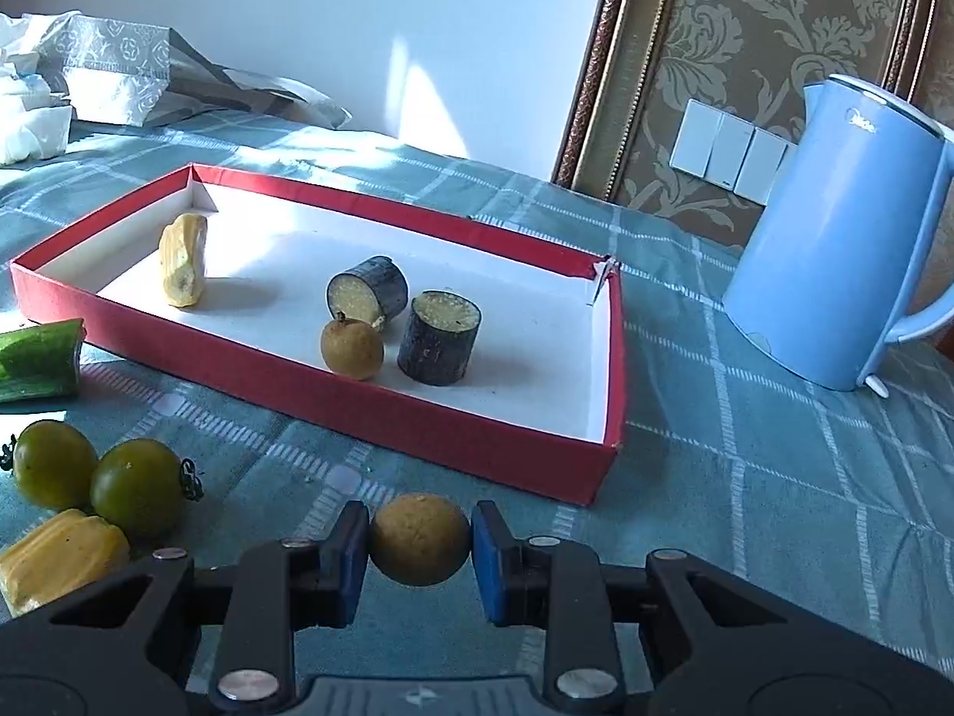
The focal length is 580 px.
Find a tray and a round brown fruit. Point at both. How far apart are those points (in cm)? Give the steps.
Tray: at (545, 401), depth ≈ 28.5 cm
Round brown fruit: at (421, 533), depth ≈ 13.2 cm
Difference across the image ≈ 6.8 cm
Depth difference = 28.5 − 13.2 = 15.3 cm
Straight-line distance = √(difference across the image² + depth difference²) = √(6.8² + 15.3²) = 16.7 cm
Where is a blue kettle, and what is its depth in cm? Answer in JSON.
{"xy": [828, 273], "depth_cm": 34.5}
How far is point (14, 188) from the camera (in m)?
0.400
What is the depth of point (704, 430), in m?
0.297
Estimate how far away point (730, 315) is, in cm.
42.5
